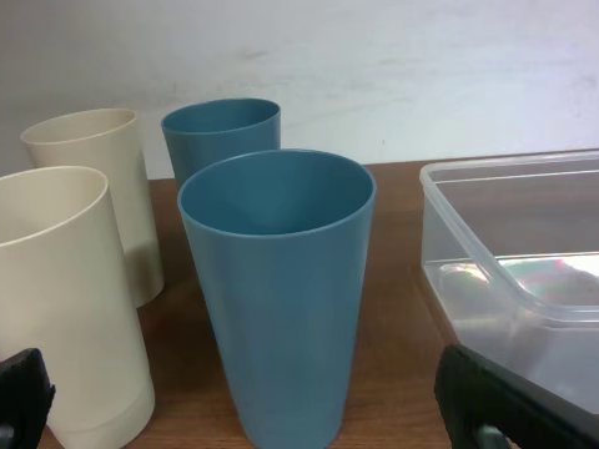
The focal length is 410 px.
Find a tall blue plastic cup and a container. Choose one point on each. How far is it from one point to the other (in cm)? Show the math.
Tall blue plastic cup: at (277, 205), depth ~ 24.0 cm
Container: at (533, 257), depth ~ 37.7 cm
Difference across the image ~ 25.4 cm
Depth difference = 37.7 - 24.0 = 13.7 cm
Straight-line distance = sqrt(difference across the image**2 + depth difference**2) = sqrt(25.4**2 + 13.7**2) = 28.9 cm
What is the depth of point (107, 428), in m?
0.25
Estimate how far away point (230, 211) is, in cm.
23.3
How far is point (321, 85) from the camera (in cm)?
56.2
